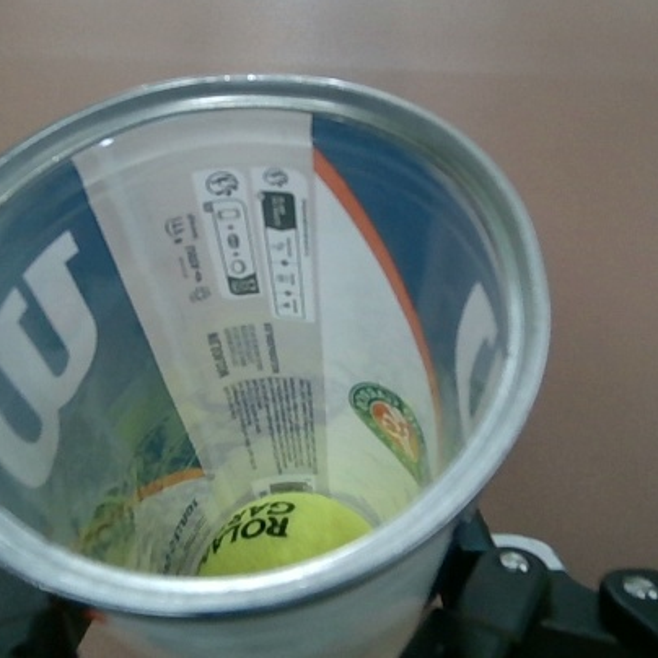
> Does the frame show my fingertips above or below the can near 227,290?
The fingertips appear below the can near 227,290 in the frame.
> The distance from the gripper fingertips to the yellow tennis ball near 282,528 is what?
0.8 centimetres, roughly.
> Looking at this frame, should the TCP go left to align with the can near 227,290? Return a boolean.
true
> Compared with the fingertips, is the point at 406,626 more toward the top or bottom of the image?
The point at 406,626 is nearer the bottom of the image than the fingertips.
